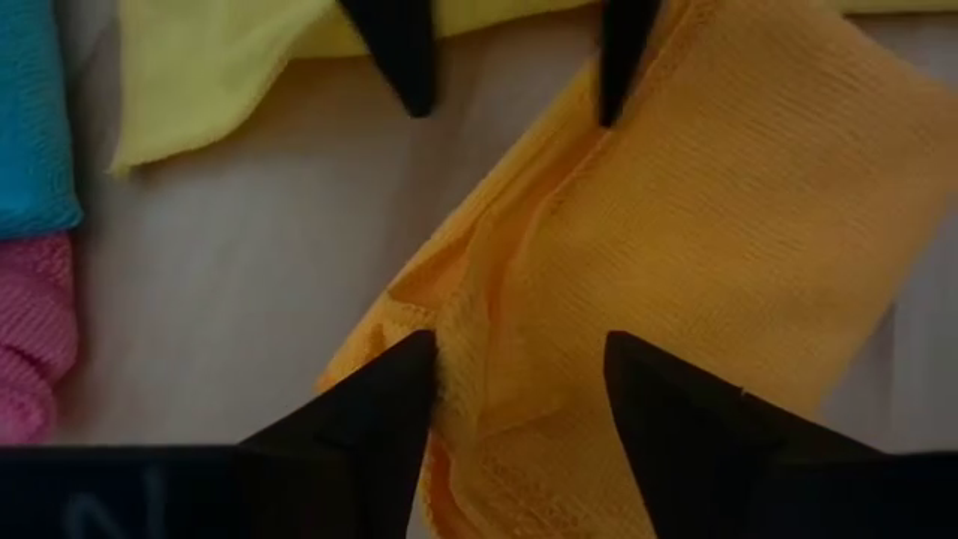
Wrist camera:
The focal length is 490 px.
How much approach distance remains between the fingertips and the soft yellow microfiber towel at <713, 229>? (in inches) Format: JSON

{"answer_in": 0.8}

Estimate the vertical offset, in the gripper's own frame, from the end-effector axis to the soft yellow microfiber towel at <713, 229>. (in inches) Format: JSON Positive means down.

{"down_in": -1.0}

Sideways, where's the soft yellow microfiber towel at <713, 229> compared to the fingertips? (in inches) Format: JSON Count left as positive.

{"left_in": -1.9}

